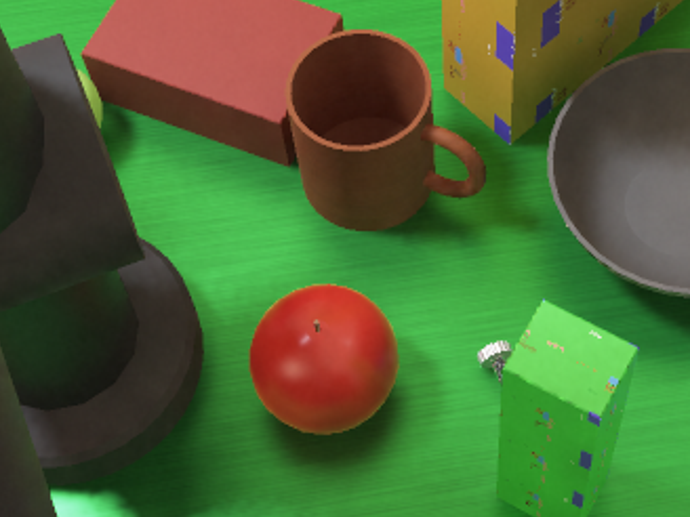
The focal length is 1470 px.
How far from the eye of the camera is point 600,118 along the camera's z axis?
33.19 inches

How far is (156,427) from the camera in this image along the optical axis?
0.784m

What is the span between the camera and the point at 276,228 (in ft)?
2.813

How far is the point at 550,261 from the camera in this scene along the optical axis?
0.834 meters

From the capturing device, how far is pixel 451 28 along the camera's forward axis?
2.716ft

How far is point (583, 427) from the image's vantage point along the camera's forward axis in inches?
24.63

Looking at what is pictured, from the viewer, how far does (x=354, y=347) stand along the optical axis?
74.5cm
